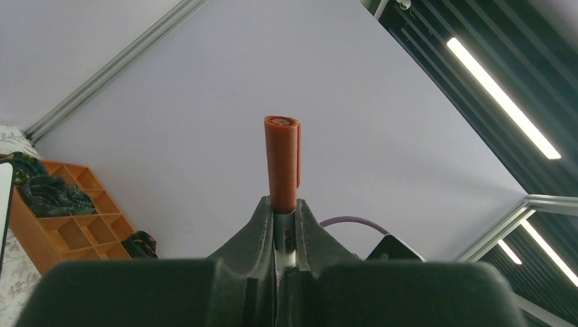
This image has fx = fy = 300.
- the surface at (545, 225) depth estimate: 3109mm
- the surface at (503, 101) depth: 2257mm
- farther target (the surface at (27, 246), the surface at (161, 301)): the surface at (27, 246)
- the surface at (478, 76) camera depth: 2279mm
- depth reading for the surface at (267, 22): 848mm
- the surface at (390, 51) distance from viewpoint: 823mm
